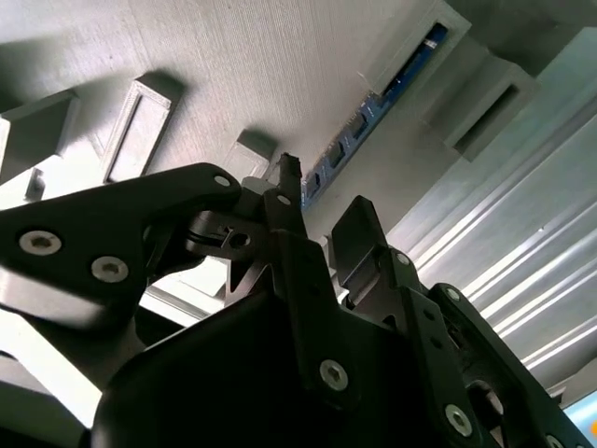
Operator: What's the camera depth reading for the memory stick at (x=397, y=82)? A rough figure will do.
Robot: The depth is 13 cm.
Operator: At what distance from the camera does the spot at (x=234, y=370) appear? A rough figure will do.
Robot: The camera is 7 cm from the spot at (x=234, y=370).
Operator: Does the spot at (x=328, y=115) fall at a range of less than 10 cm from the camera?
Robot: no
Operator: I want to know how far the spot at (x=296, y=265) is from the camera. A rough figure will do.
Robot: Depth: 9 cm.
